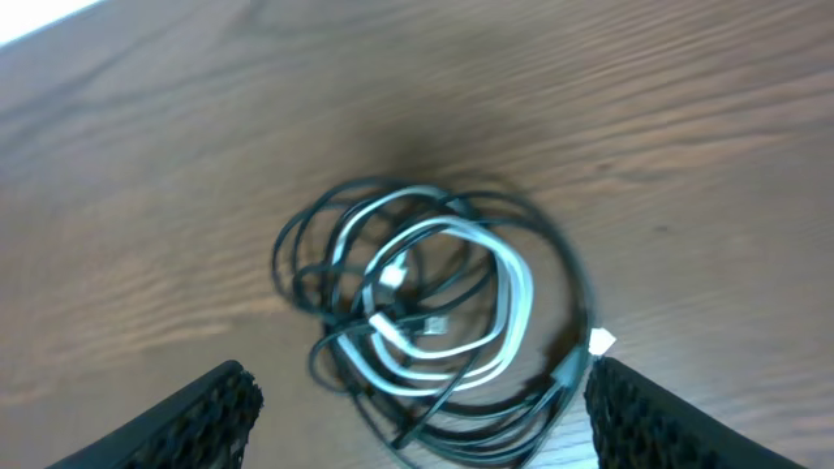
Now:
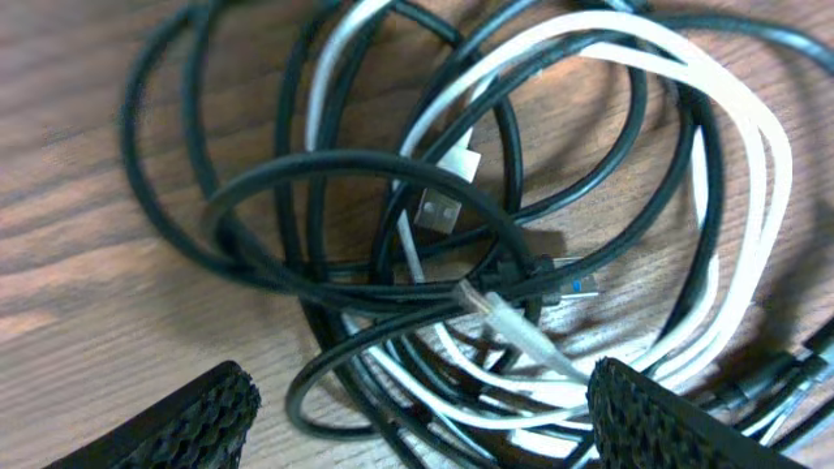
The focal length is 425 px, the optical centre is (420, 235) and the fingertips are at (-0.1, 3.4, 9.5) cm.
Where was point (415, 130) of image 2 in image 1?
[375, 258]
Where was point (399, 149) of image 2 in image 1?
[368, 264]
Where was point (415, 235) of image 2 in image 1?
[375, 301]
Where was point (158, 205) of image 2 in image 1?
[279, 282]
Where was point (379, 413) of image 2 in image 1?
[346, 380]
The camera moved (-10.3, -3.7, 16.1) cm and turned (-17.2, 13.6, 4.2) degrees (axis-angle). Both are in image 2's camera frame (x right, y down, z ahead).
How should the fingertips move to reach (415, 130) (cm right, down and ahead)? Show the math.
In image 1: (375, 258)
Lens distortion: small
Without the rotation = (375, 258) rotated by (17.2, -13.6, -4.2) degrees = (262, 133)
Shift in x = 262 - 415 = -153 px
Pixels from centre = 262 - 420 = -158 px
Depth = (focal length × move right - pixels from centre × move ahead) / shift = (425 × (-10.3) - (-158) × 16.1) / (-153) = (-4377.5 - (-2543.8)) / (-153) = -1833.7 / (-153) = 12.0 cm
Right of the camera = (x - centre x) × depth / focal length = (415 - 420) × 12.0 / 425 = -0.1 cm
Down from the camera = (y - centre y) × depth / focal length = (130 - 235) × 12.0 / 425 = -3.0 cm
Offset = (right, down, depth) - fingertips = (-0.1, -3.0, 12.0) - (-0.1, 3.4, 9.5) = (0.0, -6.4, 2.5) cm
Between the fingers? no
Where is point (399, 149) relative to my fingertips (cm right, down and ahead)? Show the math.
In image 1: (368, 264)
Lens distortion: small
Without the rotation = (368, 264) rotated by (17.2, -13.6, -4.2) degrees = (255, 140)
Shift in x = 255 - 399 = -144 px
Pixels from centre = 255 - 420 = -165 px
Depth = (focal length × move right - pixels from centre × move ahead) / shift = (425 × (-10.3) - (-165) × 16.1) / (-144) = (-4377.5 - (-2656.5)) / (-144) = -1721 / (-144) = 12.0 cm
Right of the camera = (x - centre x) × depth / focal length = (399 - 420) × 12.0 / 425 = -0.6 cm
Down from the camera = (y - centre y) × depth / focal length = (149 - 235) × 12.0 / 425 = -2.4 cm
Offset = (right, down, depth) - fingertips = (-0.6, -2.4, 12.0) - (-0.1, 3.4, 9.5) = (-0.5, -5.8, 2.5) cm
Between the fingers? no
